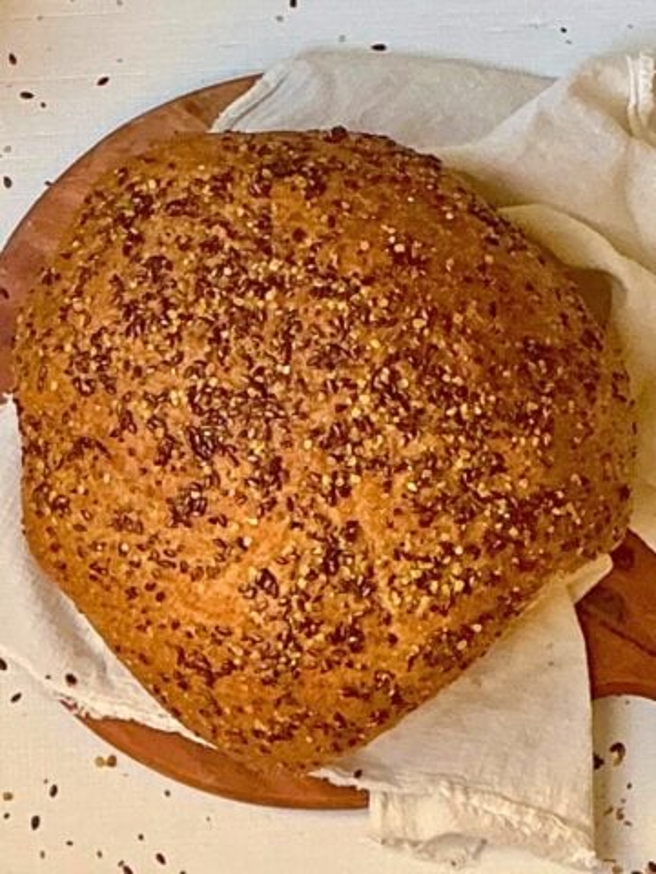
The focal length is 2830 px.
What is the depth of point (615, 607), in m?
1.181
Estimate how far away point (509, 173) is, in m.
1.144
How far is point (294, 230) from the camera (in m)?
1.052
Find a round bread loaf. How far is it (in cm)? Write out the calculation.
Location: (310, 430)
Opposite edges: (195, 141), (414, 703)
Apparent span = sqrt((414 - 195)^2 + (703 - 141)^2) = 603 px
Real span ≈ 22.5 cm
Distance from the camera = focal length * real span / apparent span = 2830 * 22.5 / 603 = 105.6 cm
